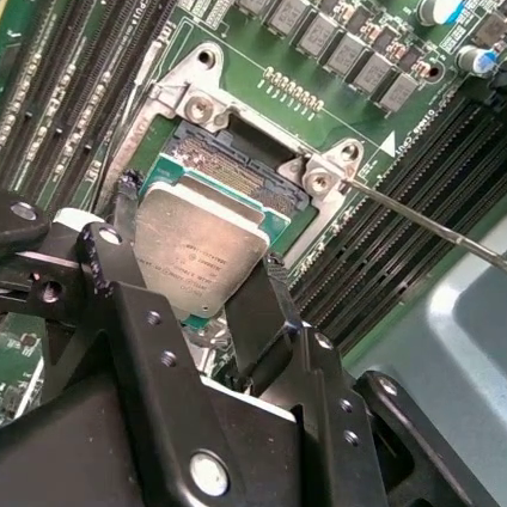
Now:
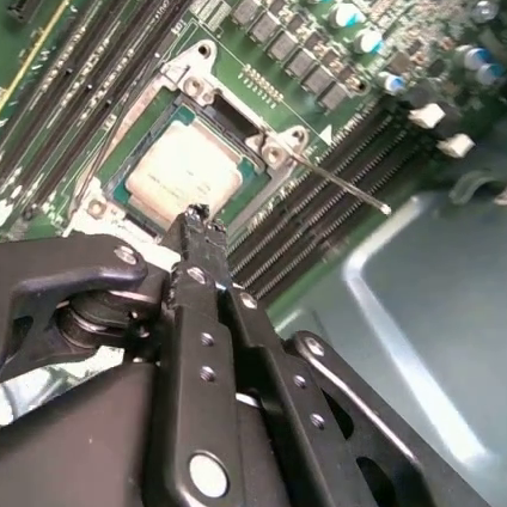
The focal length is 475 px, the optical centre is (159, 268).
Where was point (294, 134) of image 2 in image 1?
[344, 150]
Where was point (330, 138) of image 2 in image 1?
[394, 147]
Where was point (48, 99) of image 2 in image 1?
[8, 155]
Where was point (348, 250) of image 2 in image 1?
[431, 284]
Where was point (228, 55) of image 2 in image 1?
[241, 59]
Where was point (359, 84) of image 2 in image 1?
[430, 69]
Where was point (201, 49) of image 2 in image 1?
[202, 57]
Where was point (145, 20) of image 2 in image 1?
[119, 31]
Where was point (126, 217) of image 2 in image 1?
hidden
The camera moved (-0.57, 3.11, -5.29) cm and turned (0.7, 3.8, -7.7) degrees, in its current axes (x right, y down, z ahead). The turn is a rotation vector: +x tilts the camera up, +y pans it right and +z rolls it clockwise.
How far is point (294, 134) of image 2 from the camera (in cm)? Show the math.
In image 1: (344, 150)
Lens distortion: small
Without the rotation = (344, 150) rotated by (-0.7, -3.8, 7.7) degrees = (321, 182)
Parallax in y = 182 - 134 = 48 px
Pixels from centre = 182 - 268 = -86 px
Depth = (focal length × move down - pixels from centre × move ahead) / parallax = (475 × 3.11 - (-86) × (-5.29)) / 48 = (1477.25 - 454.94) / 48 = 1022.31 / 48 = 21.3 cm
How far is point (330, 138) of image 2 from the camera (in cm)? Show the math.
In image 1: (394, 147)
Lens distortion: small
Without the rotation = (394, 147) rotated by (-0.7, -3.8, 7.7) degrees = (369, 186)
Parallax in y = 186 - 138 = 48 px
Pixels from centre = 186 - 268 = -82 px
Depth = (focal length × move down - pixels from centre × move ahead) / parallax = (475 × 3.11 - (-82) × (-5.29)) / 48 = (1477.25 - 433.78) / 48 = 1043.47 / 48 = 21.7 cm
